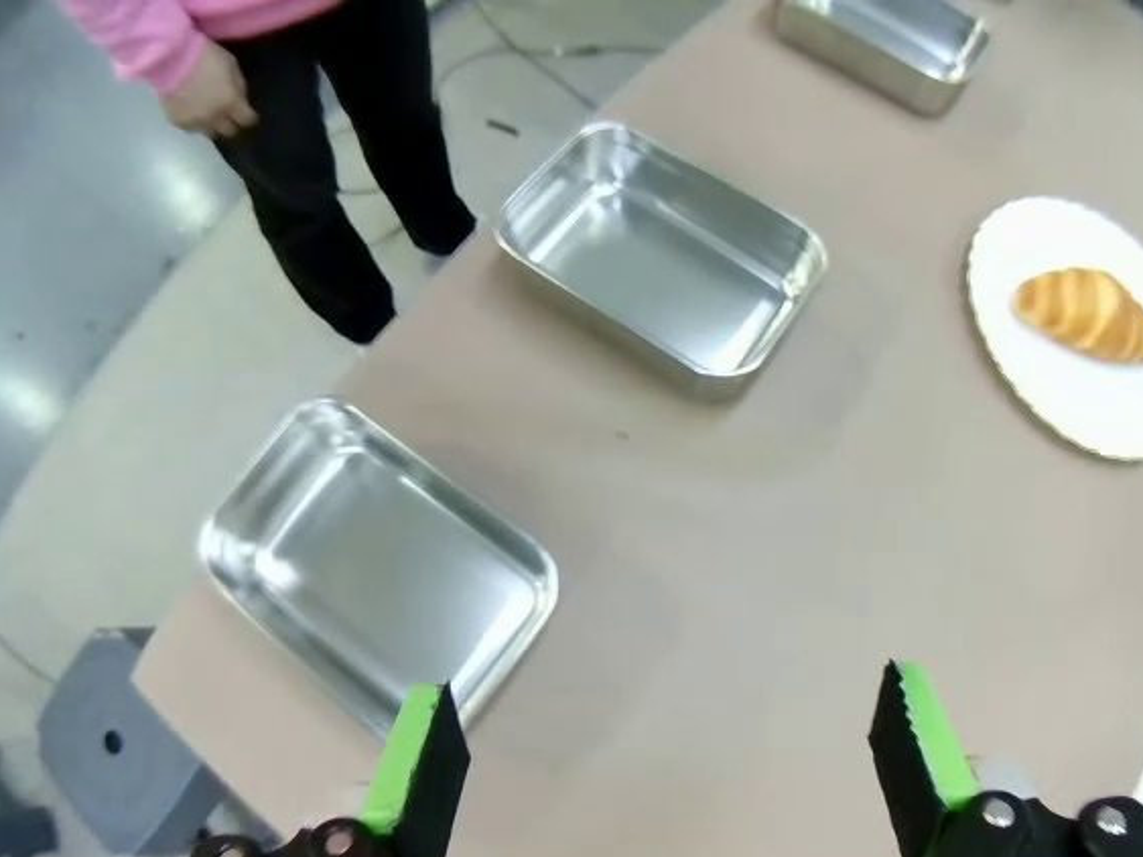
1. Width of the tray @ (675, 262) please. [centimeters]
roughly 18.6 centimeters
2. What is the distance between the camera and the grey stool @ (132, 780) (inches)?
Approximately 31.2 inches.
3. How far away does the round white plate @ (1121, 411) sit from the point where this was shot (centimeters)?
Around 44.6 centimeters.
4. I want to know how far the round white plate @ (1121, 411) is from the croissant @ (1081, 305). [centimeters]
It comes to 8.3 centimeters.
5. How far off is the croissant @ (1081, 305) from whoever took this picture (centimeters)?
Roughly 43.8 centimeters.
